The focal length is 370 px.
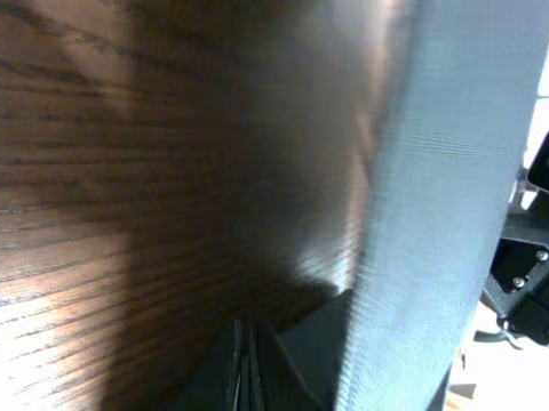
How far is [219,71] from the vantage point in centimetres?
14.7

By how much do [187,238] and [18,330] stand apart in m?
0.07

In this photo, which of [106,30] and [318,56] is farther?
[318,56]

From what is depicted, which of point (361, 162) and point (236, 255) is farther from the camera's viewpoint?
point (361, 162)

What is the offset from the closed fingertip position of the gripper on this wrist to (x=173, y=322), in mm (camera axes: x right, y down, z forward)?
(-32, 14, 54)

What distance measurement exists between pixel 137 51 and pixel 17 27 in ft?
0.12

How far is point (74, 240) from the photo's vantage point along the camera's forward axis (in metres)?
0.11

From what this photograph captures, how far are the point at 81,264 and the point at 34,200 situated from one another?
25 millimetres

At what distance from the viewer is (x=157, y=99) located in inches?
4.91

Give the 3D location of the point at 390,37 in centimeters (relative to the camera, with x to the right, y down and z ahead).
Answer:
(8.8, -12.9, 29.1)

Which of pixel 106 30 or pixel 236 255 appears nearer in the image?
pixel 106 30

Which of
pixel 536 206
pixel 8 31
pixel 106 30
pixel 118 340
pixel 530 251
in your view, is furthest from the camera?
pixel 536 206

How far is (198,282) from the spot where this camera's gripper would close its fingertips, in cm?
6.7

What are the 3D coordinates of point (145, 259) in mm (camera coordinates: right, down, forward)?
(-47, 20, 132)

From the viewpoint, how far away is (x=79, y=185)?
0.350ft

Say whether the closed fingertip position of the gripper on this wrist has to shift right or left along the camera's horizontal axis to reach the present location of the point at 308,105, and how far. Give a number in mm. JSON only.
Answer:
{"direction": "right", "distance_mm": 27}

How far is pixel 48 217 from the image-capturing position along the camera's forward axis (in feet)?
0.33

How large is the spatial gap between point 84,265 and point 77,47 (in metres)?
0.07

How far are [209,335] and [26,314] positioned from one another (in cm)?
8.6

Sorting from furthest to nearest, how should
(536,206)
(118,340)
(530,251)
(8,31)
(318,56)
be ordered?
(536,206), (530,251), (318,56), (118,340), (8,31)

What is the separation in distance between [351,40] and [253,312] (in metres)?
0.18

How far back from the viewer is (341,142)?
0.25m

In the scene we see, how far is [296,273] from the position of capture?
23.0 centimetres

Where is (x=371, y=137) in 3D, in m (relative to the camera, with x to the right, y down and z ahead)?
(0.074, -0.052, 0.292)

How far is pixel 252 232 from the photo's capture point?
18.4 cm

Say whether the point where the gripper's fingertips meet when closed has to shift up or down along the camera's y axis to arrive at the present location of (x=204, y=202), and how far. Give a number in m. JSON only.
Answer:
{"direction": "up", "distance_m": 0.035}

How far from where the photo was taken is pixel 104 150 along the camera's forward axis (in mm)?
112
